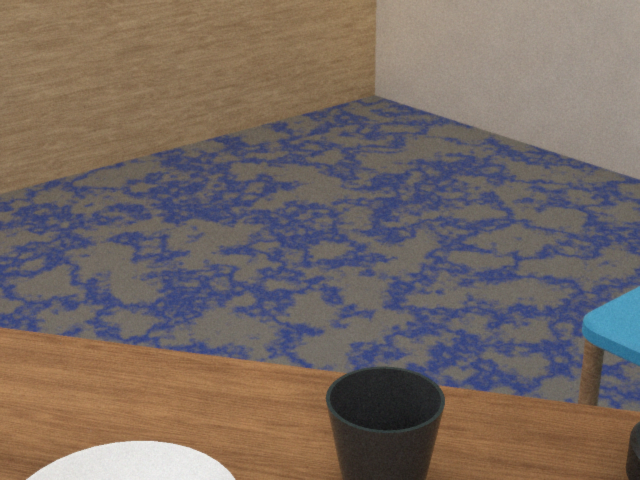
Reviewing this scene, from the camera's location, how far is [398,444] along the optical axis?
714 mm

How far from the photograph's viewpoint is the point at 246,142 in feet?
11.652

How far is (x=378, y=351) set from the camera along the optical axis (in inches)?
89.90

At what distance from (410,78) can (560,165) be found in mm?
783

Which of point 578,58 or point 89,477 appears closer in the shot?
point 89,477

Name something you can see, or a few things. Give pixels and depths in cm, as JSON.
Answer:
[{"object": "cup", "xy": [384, 410], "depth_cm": 79.1}]

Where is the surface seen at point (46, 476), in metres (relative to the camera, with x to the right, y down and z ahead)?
(-0.196, 0.169, 0.741)

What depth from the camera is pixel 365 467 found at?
73.0 centimetres

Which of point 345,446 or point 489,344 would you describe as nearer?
point 345,446

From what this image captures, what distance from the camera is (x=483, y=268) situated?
8.705 feet

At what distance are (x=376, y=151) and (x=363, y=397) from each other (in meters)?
2.710

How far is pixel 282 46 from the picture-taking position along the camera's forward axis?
3669 millimetres

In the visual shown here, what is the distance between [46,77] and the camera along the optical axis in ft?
10.232

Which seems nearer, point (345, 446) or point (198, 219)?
point (345, 446)

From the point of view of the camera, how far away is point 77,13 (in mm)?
3118

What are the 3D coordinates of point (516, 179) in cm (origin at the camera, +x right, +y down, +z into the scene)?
(61.0, -18.8, 321.7)

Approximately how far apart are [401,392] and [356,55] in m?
3.235

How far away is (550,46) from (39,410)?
2.751 metres
